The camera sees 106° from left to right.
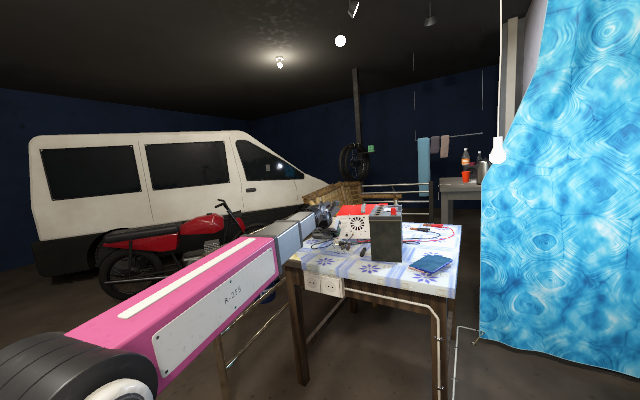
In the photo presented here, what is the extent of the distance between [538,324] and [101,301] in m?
3.492

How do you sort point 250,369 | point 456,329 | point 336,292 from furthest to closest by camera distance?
point 456,329 > point 250,369 > point 336,292

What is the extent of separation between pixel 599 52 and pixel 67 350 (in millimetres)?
1818

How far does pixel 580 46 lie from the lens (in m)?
1.036

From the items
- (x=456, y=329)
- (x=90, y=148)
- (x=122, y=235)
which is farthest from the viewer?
(x=90, y=148)

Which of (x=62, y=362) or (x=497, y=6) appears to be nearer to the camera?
(x=62, y=362)

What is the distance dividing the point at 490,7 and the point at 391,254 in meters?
3.076

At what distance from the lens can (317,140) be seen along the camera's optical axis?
6383 millimetres

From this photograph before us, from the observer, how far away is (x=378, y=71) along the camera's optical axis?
4134 millimetres

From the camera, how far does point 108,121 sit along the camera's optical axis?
453.8cm

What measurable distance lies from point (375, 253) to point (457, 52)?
3971mm

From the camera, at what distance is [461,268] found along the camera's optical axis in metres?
2.433

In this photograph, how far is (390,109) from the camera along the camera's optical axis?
5.319 metres

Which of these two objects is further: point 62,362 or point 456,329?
point 456,329

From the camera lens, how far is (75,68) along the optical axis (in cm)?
309.6

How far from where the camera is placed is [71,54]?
108.43 inches

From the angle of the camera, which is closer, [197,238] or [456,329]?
[456,329]

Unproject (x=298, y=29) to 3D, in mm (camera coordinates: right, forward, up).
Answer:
(-233, 2641, 1846)

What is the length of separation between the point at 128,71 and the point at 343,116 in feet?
13.456

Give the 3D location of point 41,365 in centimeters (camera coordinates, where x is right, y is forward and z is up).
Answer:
(-27.9, 24.4, -16.6)

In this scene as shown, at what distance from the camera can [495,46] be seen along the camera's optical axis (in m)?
3.524

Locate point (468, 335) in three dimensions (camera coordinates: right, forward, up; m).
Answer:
(0.941, 1.545, -0.858)

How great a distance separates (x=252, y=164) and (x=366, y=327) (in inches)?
93.76
